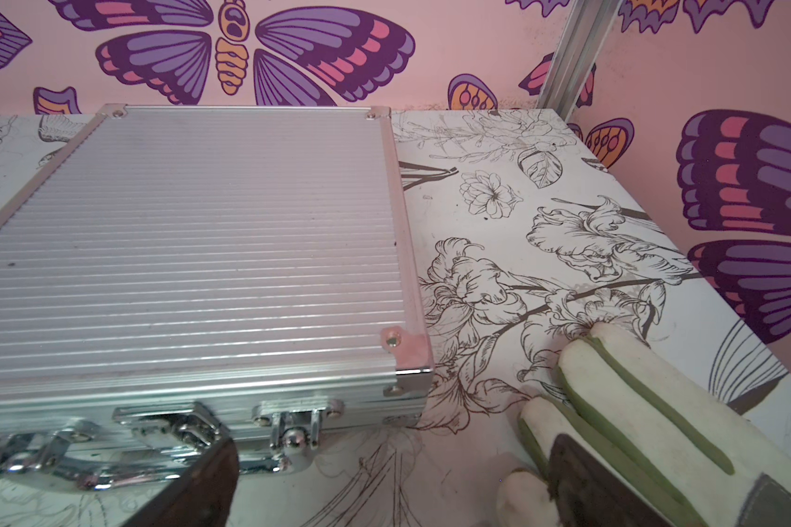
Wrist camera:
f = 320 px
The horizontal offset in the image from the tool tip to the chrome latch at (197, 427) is 78 mm left.
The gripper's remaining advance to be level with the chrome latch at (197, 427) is 24 mm.
